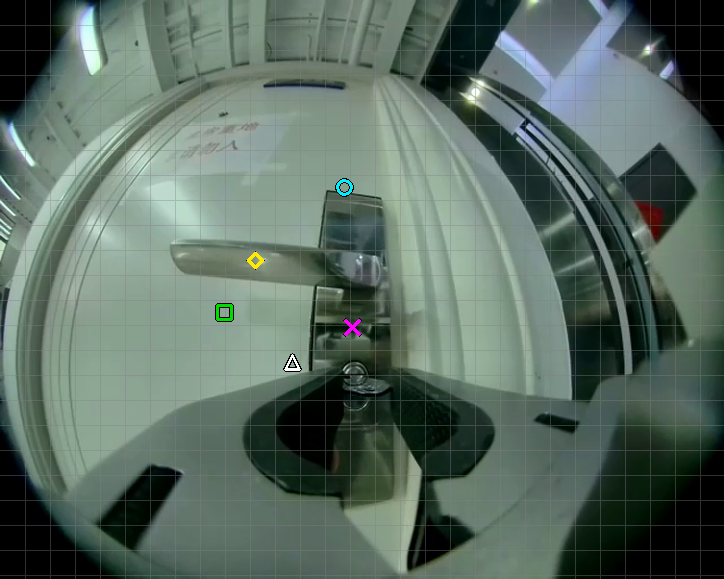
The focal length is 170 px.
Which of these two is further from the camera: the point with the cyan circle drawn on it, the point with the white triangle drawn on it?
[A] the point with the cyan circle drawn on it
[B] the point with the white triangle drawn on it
[A] the point with the cyan circle drawn on it
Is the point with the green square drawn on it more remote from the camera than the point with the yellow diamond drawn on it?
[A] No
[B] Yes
[B] Yes
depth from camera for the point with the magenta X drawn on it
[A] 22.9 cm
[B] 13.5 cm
[B] 13.5 cm
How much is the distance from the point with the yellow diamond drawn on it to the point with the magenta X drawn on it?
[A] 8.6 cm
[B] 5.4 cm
[A] 8.6 cm
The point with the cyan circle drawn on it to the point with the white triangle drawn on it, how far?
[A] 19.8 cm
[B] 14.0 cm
[A] 19.8 cm
